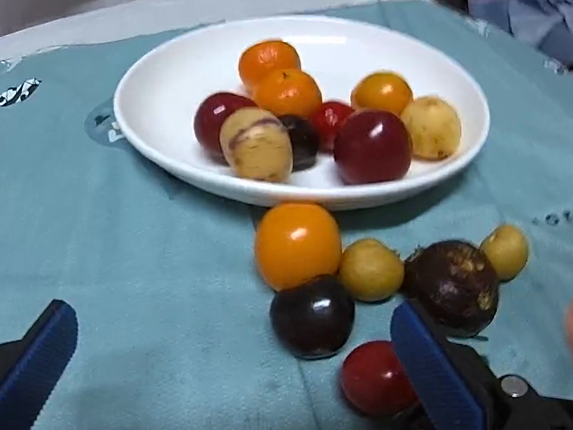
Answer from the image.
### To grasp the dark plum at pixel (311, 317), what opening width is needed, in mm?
32mm

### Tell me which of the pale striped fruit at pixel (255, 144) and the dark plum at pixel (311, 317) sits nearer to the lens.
the dark plum

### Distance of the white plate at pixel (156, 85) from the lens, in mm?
286mm

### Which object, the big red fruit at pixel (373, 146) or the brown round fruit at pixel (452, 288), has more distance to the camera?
the big red fruit

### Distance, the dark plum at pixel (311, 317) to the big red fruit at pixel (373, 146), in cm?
9.0cm

